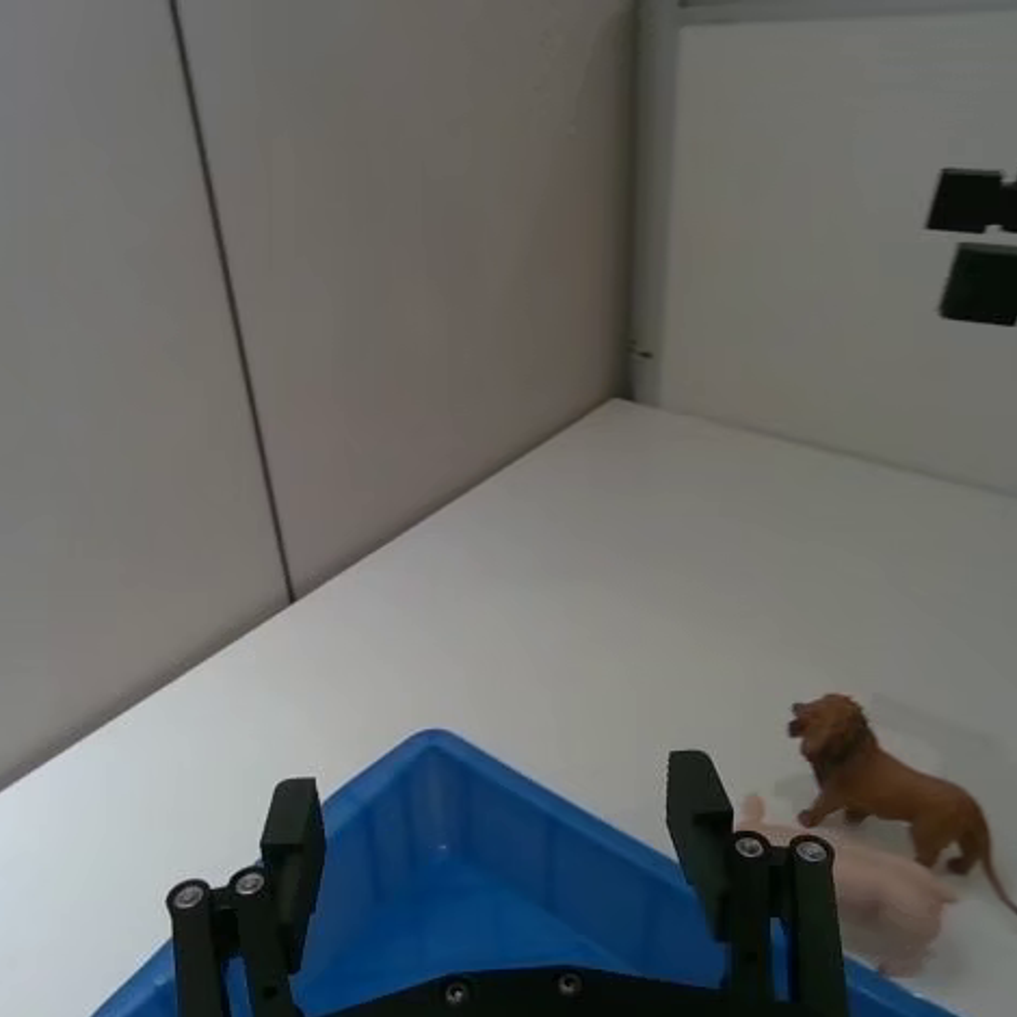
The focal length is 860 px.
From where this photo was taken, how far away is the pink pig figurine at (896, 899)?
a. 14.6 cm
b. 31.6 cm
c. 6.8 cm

b.

